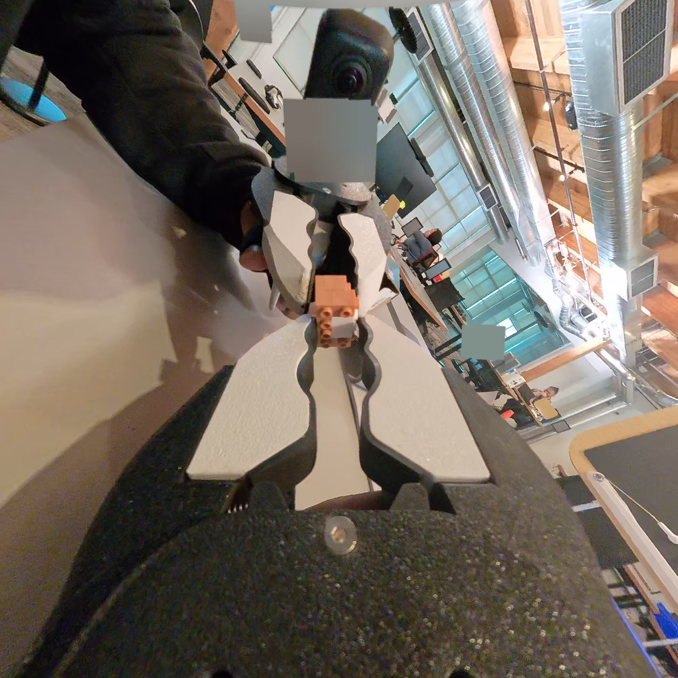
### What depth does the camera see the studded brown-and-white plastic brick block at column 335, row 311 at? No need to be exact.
115 mm.

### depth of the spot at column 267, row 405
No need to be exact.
79 mm.

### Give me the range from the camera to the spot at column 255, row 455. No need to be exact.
67 mm.

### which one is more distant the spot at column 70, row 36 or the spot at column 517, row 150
The spot at column 517, row 150.

